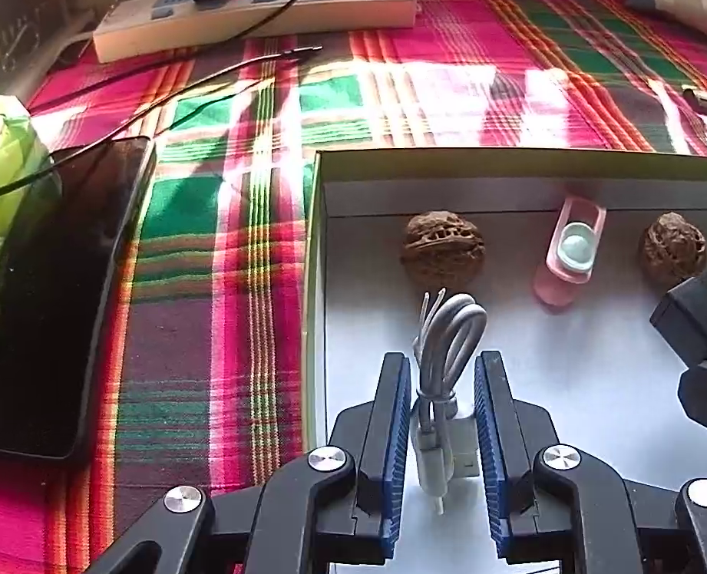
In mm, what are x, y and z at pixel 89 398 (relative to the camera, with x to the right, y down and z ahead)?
(-93, 39, 143)

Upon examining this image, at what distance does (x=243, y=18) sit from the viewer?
292 millimetres

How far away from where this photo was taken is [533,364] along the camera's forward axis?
151 mm

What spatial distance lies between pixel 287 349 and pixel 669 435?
0.135m

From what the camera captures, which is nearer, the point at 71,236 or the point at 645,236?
the point at 645,236

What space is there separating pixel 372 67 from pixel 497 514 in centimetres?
26.0

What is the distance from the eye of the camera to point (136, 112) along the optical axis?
10.06 inches

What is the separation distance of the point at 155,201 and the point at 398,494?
0.179 m

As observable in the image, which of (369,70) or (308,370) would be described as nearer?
(308,370)

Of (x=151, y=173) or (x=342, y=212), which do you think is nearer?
(x=342, y=212)

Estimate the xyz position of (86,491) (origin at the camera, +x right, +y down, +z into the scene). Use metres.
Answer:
(-0.094, 0.070, 0.133)

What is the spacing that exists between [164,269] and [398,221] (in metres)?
0.099

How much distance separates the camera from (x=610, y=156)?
164 mm

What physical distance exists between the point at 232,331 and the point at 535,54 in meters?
0.273

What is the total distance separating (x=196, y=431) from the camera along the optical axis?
14.6 centimetres

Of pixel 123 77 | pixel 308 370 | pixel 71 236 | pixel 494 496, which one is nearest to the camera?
pixel 494 496

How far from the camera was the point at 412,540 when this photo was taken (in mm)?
121

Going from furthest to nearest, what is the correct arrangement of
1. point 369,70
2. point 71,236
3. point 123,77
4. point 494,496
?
point 123,77
point 369,70
point 71,236
point 494,496

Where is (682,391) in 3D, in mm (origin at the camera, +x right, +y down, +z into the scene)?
(93, 33, 110)

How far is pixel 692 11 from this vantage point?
1.045 feet

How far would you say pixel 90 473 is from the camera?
0.136 metres

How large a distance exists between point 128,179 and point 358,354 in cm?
13.5

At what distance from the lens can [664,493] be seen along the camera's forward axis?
0.211 ft
